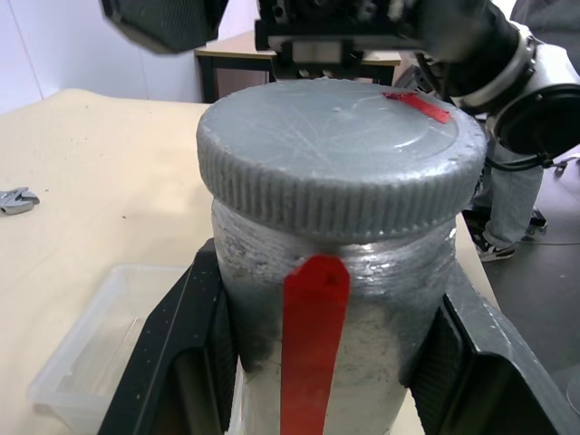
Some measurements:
**Checking: how far is the lid at pixel (340, 154) from my camera right now (centimetres)?**
5.6

**What's the camera's distance to the surface at (263, 107) (centimetres)?**
6.9

**Can you tell how far the surface at (157, 311) is from the camera (centimetres)?**
6.4

**The surface at (220, 140) — depth (centimetres)?**
5.8

